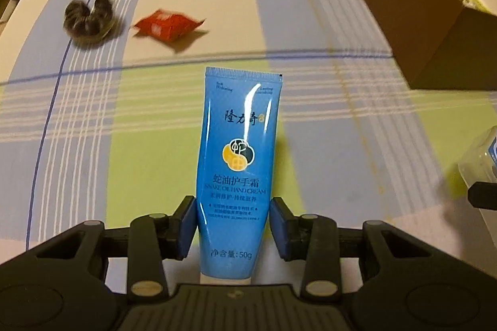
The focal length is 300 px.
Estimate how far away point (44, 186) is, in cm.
21.1
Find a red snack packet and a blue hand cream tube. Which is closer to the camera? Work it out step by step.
Red snack packet: pixel (165, 26), depth ≈ 27.1 cm
Blue hand cream tube: pixel (241, 100), depth ≈ 16.3 cm
Depths: 16.3 < 27.1
Closer to the camera: blue hand cream tube
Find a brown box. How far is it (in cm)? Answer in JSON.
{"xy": [445, 44], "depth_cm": 21.7}
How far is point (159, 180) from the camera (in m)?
0.221
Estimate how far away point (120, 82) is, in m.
0.268
